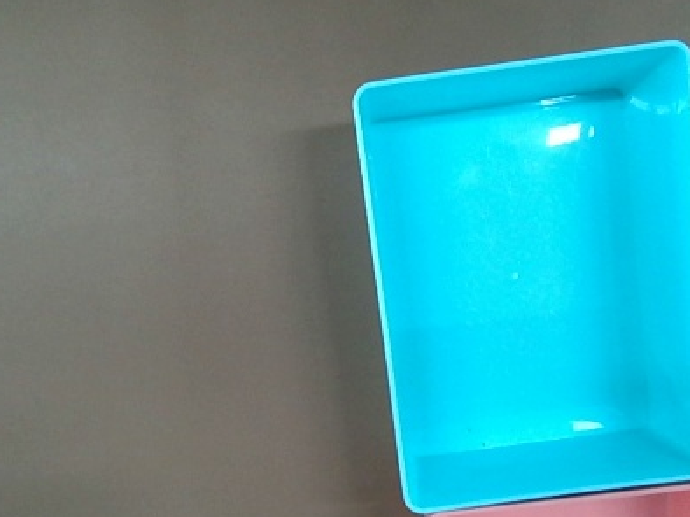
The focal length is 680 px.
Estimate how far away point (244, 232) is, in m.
0.59
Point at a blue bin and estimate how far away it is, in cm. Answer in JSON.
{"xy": [533, 186], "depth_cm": 57.9}
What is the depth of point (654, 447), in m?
0.56
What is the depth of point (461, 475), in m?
0.56
